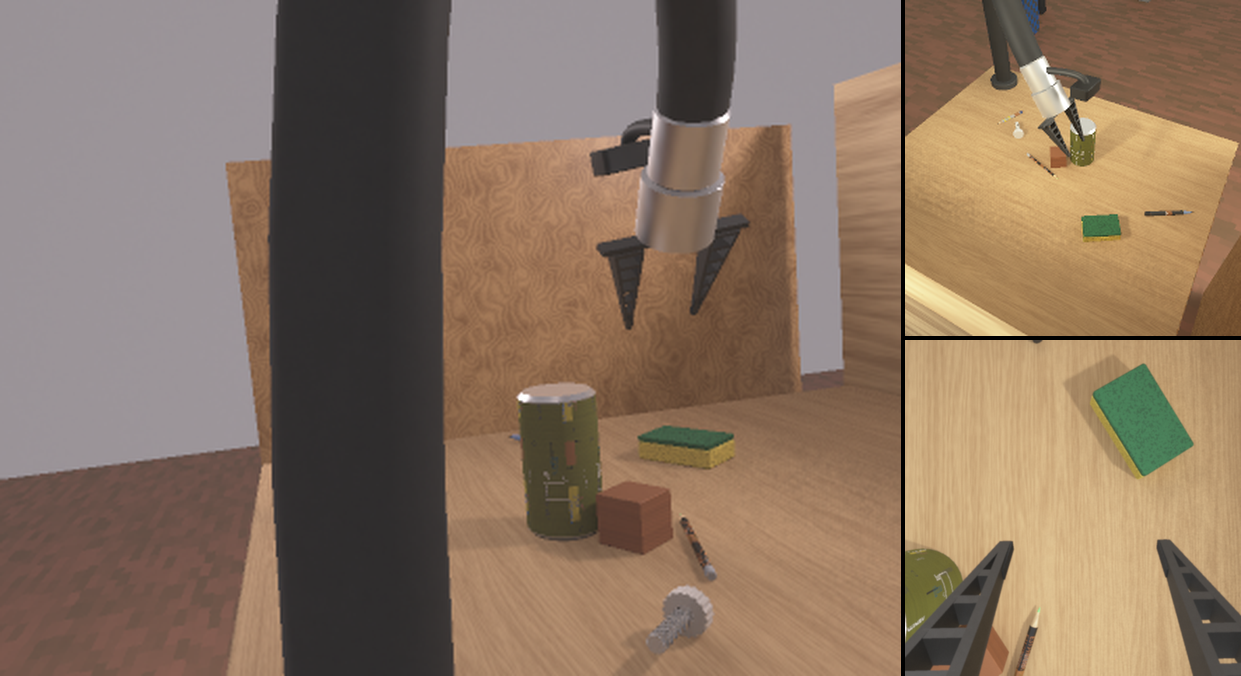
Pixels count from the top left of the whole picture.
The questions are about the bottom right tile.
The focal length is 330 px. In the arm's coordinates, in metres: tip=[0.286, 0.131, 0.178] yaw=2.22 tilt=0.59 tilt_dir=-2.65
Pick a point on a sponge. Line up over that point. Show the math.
Sponge: pixel (1140, 421)
Going straight down, the gripper lands at: (1066, 533)
Offset right in the image ≈ 0.063 m
Offset up in the image ≈ 0.096 m
Image right, in the arm's axes = (cos(yaw), sin(yaw)) = (cos(2.22), sin(2.22)) = (-0.605, 0.797)
Image up, in the arm's axes = (-sin(yaw), cos(yaw)) = (-0.797, -0.605)
Move = offset right * image right + offset up * image up = 0.063 * (-0.605, 0.797) + 0.096 * (-0.797, -0.605) = (-0.115, -0.008) m
Goal = tip + move = (0.286, 0.131) + (-0.115, -0.008) = (0.171, 0.123) m
Distance to move = sqrt((-0.115)^2 + (-0.008)^2) = 0.115 m
Lined up already (within 0.02 m)? 0.115 >= 0.02, so no
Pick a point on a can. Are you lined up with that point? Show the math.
Can: pixel (908, 596)
Going straight down, the gripper lands at: (1066, 533)
Offset right in the image ≈ -0.090 m
Offset up in the image ≈ -0.031 m
Image right, in the arm's axes = (cos(yaw), sin(yaw)) = (cos(2.22), sin(2.22)) = (-0.605, 0.797)
Image up, in the arm's axes = (-sin(yaw), cos(yaw)) = (-0.797, -0.605)
Move = offset right * image right + offset up * image up = -0.090 * (-0.605, 0.797) + (-0.031) * (-0.797, -0.605) = (0.079, -0.053) m
Goal = tip + move = (0.286, 0.131) + (0.079, -0.053) = (0.365, 0.078) m
Distance to move = sqrt(0.079^2 + (-0.053)^2) = 0.095 m
Lined up (within 0.02 m)? 0.095 >= 0.02, so no
